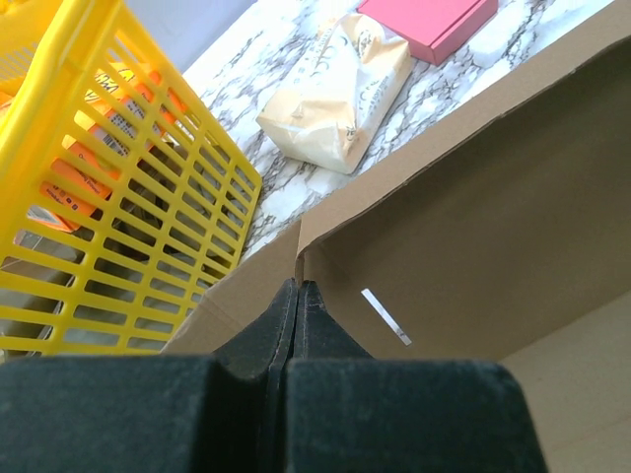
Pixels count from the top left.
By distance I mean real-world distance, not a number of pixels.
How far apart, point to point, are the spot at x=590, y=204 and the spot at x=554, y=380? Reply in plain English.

Between the spot at x=590, y=204 and the spot at x=554, y=380, the distance is 11.6 cm.

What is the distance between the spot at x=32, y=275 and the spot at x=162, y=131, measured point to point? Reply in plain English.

From the spot at x=32, y=275 to the spot at x=162, y=131 it is 13.4 cm.

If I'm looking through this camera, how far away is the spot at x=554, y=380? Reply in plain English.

From the viewpoint of this photo, the spot at x=554, y=380 is 24.5 cm away.

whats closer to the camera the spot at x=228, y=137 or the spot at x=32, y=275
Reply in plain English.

From the camera's viewpoint, the closer of the spot at x=228, y=137 and the spot at x=32, y=275 is the spot at x=32, y=275.

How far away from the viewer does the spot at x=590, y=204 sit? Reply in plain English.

Relative to the camera, the spot at x=590, y=204 sits at a depth of 20.8 cm.

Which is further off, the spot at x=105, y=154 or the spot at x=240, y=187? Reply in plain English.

Measured from the camera, the farther of the spot at x=105, y=154 and the spot at x=240, y=187 is the spot at x=240, y=187.

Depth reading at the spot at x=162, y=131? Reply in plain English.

The distance between the camera and the spot at x=162, y=131 comes out to 29.4 cm.

